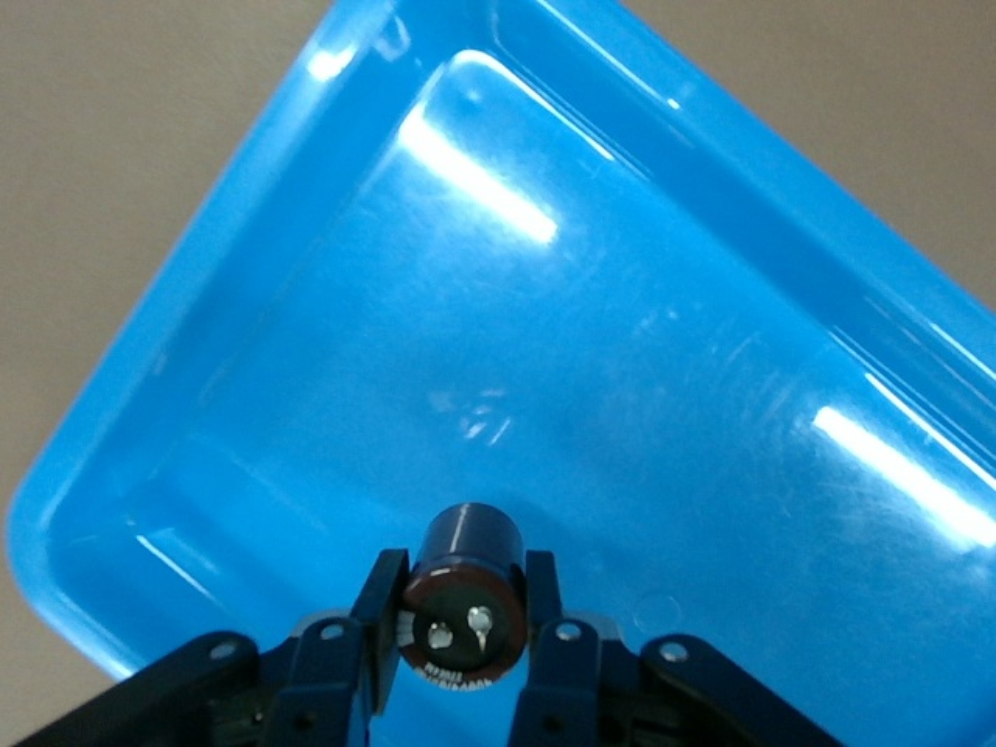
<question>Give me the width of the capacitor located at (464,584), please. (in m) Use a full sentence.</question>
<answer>The breadth of the capacitor located at (464,584) is about 0.027 meters.</answer>
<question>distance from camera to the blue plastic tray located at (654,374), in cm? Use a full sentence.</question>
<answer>The distance from the camera to the blue plastic tray located at (654,374) is 20.0 centimeters.</answer>
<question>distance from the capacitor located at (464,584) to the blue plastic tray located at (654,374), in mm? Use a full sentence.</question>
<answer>The real-world distance between the capacitor located at (464,584) and the blue plastic tray located at (654,374) is approximately 102 millimeters.</answer>
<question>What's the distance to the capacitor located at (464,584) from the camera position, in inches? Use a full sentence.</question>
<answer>The capacitor located at (464,584) appears at a camera distance of 5.1 inches.</answer>
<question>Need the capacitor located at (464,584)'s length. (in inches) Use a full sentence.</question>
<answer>Tip to tip, the capacitor located at (464,584) measures about 1.9 inches.</answer>
